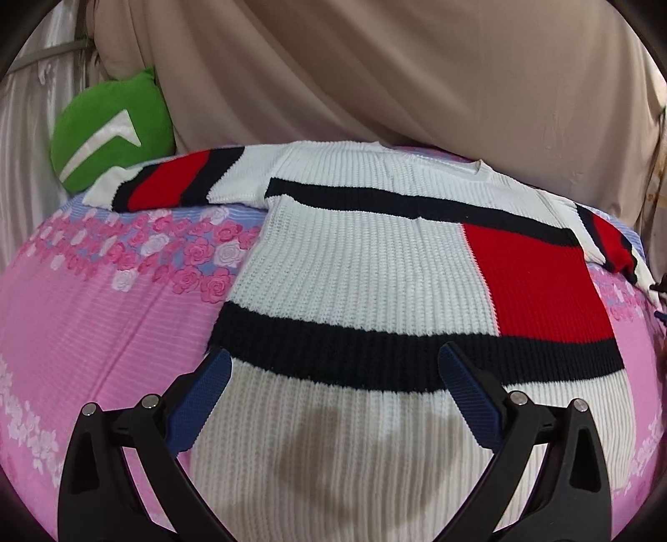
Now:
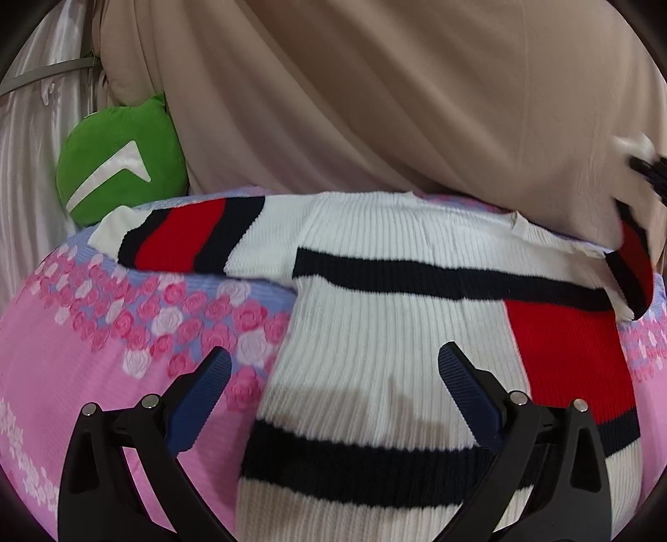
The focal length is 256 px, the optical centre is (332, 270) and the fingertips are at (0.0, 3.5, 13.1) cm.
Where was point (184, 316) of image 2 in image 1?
[170, 238]
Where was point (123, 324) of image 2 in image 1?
[115, 253]
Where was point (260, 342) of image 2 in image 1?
[234, 249]
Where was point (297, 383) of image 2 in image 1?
[263, 273]
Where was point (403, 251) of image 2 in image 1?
[364, 181]
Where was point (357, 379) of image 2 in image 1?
[317, 270]
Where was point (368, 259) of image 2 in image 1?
[332, 186]
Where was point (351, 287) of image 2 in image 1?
[316, 205]
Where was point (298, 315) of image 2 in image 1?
[268, 224]
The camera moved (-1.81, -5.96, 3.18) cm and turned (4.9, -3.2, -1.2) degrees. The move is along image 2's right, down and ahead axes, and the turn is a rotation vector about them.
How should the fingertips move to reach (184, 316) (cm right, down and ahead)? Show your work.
In image 1: (170, 238)
Lens distortion: too large to triangulate
Estimated depth: about 20.0 cm
Right of the camera: about -13.4 cm
Down from the camera: about 4.1 cm
From the fingertips = (right, down, depth) - fingertips = (-13.4, 4.1, 20.0) - (0.0, 3.5, 13.1) = (-13.4, 0.6, 6.9) cm
If I closed now, would that point be between the fingertips? no
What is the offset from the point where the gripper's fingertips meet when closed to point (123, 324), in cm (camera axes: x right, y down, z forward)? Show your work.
In image 1: (115, 253)
Lens distortion: too large to triangulate
Estimated depth: about 18.6 cm
Right of the camera: about -20.7 cm
Down from the camera: about 5.4 cm
From the fingertips = (right, down, depth) - fingertips = (-20.7, 5.4, 18.6) - (0.0, 3.5, 13.1) = (-20.7, 1.9, 5.5) cm
If I closed now, would that point be between the fingertips? no
